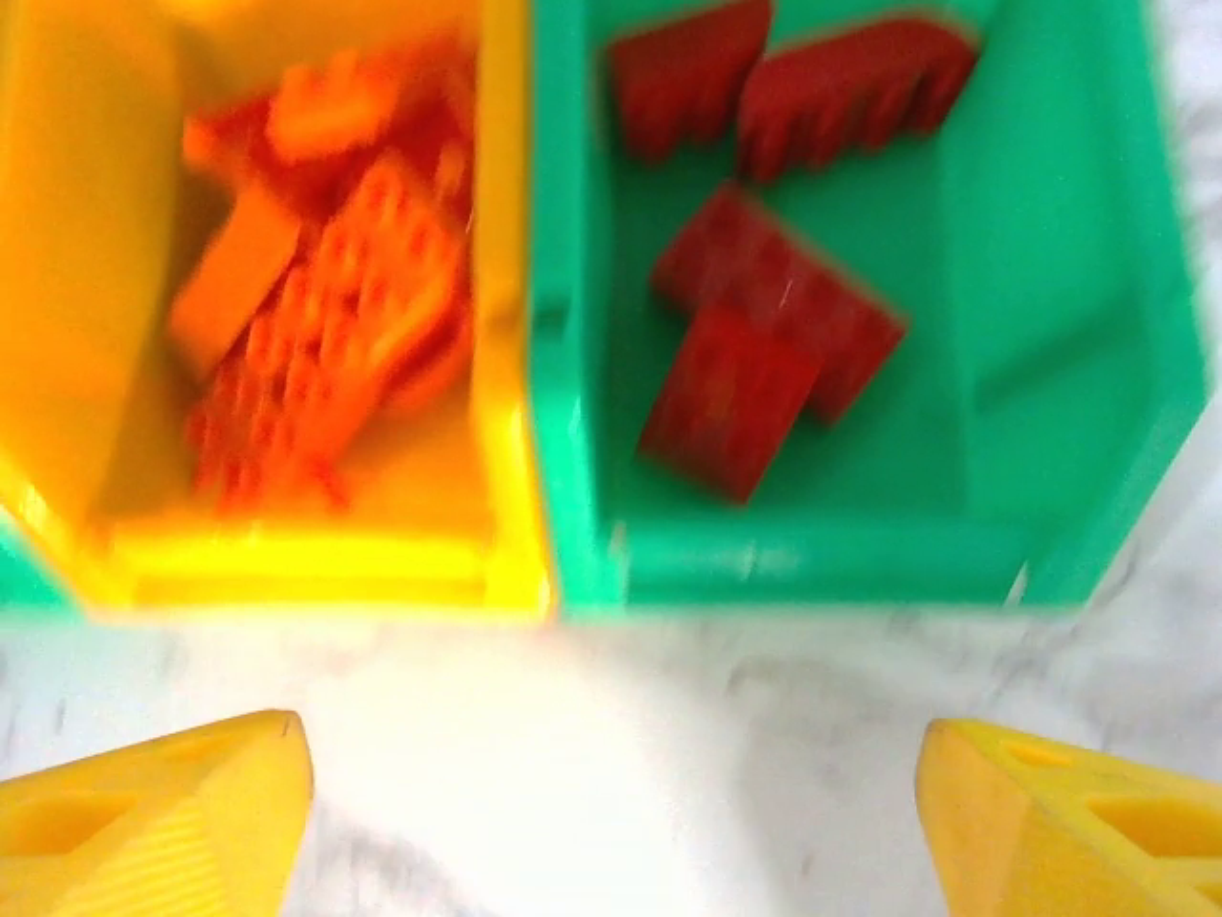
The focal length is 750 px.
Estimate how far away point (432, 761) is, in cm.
20.7
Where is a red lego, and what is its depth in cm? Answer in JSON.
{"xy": [680, 71], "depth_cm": 19.6}
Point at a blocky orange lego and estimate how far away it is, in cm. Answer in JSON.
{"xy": [252, 253], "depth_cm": 18.5}
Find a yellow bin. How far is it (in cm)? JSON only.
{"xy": [104, 214], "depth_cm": 18.3}
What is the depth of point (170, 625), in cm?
22.0
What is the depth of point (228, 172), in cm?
19.5
